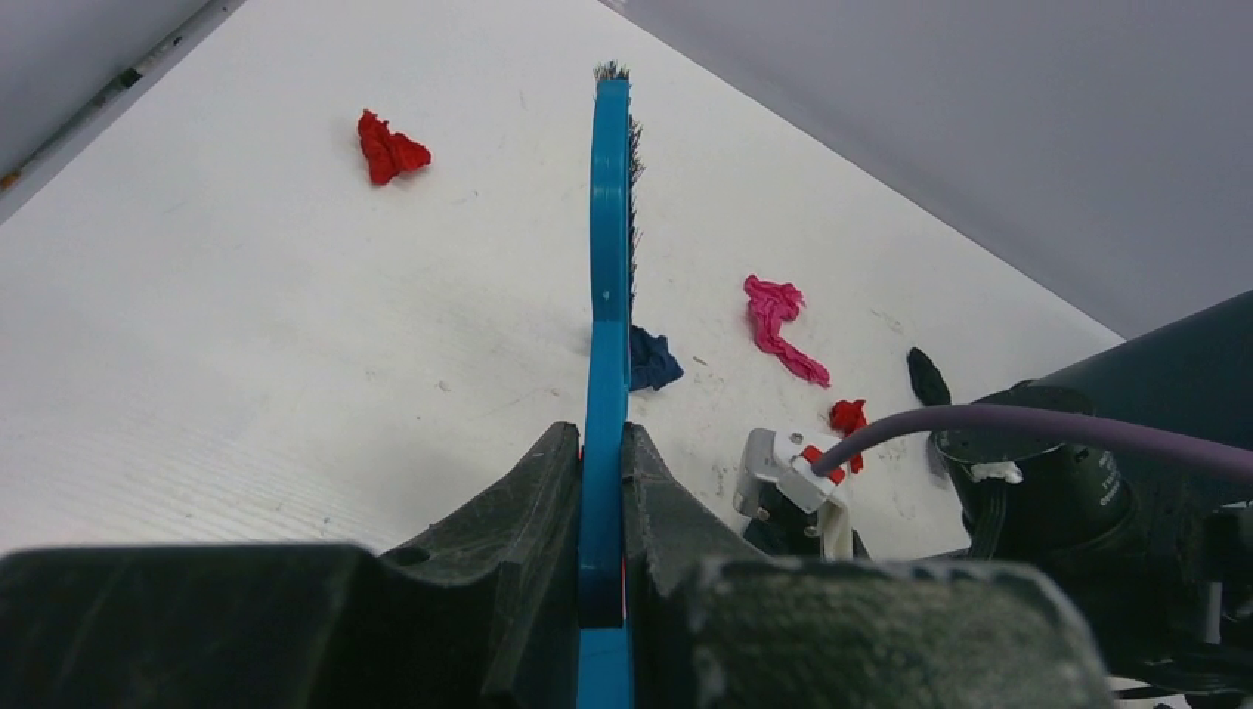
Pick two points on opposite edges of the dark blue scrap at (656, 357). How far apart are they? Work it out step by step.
Physical size ~ 3.5 cm
Opposite edges: (656, 337), (656, 389)
Apparent size = 389 - 337 = 52 px
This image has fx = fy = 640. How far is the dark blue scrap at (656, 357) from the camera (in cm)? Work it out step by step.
Depth = focal length * physical size / apparent size = 640 * 3.5 / 52 = 43.1 cm
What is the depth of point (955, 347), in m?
0.649
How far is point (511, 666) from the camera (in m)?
0.064
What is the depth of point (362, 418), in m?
0.351
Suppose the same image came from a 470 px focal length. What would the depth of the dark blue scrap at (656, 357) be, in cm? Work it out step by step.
Depth = focal length * physical size / apparent size = 470 * 3.5 / 52 = 31.6 cm
